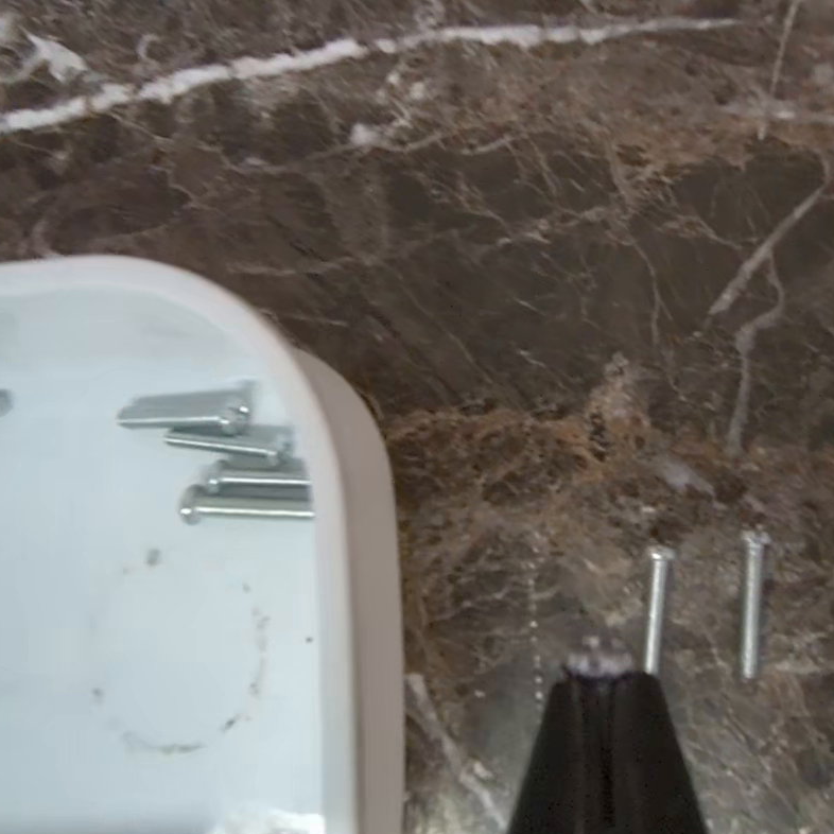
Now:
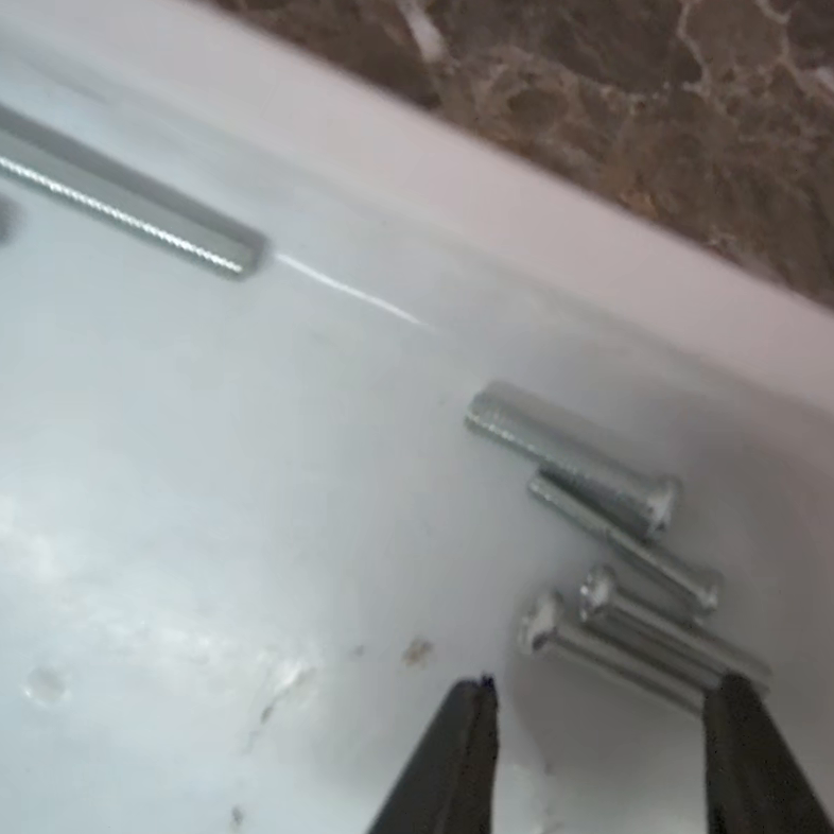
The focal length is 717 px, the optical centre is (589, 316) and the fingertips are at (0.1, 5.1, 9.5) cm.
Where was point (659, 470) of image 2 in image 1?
[233, 396]
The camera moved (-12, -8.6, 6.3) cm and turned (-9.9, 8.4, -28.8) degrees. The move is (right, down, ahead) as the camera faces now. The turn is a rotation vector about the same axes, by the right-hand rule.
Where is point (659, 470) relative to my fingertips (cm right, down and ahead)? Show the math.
Match in image 1: (233, 396)
Lens distortion: small
With the camera's turn undone = (233, 396) rotated by (9.9, -8.4, 28.8) degrees = (125, 49)
Parallax in x = 125 - 659 = -534 px
Pixels from centre = 125 - 589 = -464 px
Depth = (focal length · move right - pixels from centre · move ahead) / parallax = (717 · (-12) - (-464) · 6.3) / (-534) = (-8604 - (-2923.2)) / (-534) = -5680.8 / (-534) = 10.6 cm
Right of the camera ≈ 1.0 cm
Down from the camera ≈ 2.1 cm
From the fingertips = (right, down, depth) - fingertips = (1.0, 2.1, 10.6) - (0.1, 5.1, 9.5) = (0.9, -3.0, 1.1) cm
Would closing now pinch that exact spot? no
